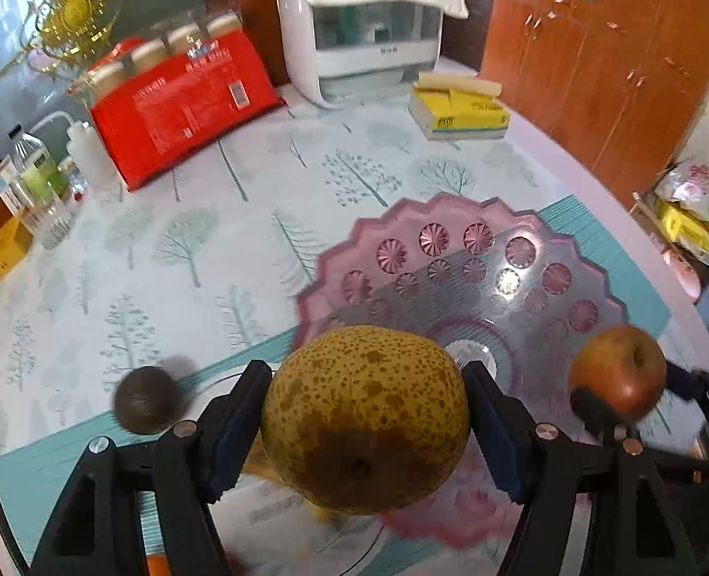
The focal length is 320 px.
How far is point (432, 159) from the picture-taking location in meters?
0.40

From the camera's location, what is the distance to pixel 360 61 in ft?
1.32

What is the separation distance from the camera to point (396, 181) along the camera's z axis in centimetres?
37.9

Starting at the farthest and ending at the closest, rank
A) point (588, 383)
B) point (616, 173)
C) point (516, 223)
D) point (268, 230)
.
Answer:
point (616, 173) → point (268, 230) → point (516, 223) → point (588, 383)

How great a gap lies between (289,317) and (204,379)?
0.10m

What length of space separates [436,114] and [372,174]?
0.13m

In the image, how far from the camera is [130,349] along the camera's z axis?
0.27 meters

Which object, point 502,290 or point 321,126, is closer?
point 502,290

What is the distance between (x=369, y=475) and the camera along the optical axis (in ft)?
0.26

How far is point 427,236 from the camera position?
0.28 m

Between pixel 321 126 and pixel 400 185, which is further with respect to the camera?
pixel 321 126

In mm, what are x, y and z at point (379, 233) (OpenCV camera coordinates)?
(20, -44, 260)

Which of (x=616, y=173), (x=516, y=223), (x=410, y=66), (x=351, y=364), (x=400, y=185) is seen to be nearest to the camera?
(x=351, y=364)

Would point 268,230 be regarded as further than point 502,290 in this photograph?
Yes

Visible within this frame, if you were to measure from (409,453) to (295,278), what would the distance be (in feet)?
0.82

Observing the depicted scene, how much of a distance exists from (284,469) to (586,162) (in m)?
2.02

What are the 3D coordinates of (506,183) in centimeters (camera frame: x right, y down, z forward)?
(20.3, -13.9, 38.1)

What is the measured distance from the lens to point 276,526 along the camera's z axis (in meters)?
0.20

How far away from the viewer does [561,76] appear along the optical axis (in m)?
1.22

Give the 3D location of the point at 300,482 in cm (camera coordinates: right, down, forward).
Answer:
(-1.6, 5.8, 8.3)

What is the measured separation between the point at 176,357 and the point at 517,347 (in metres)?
0.32

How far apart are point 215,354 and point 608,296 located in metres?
0.35

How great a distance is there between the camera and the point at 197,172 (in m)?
0.41
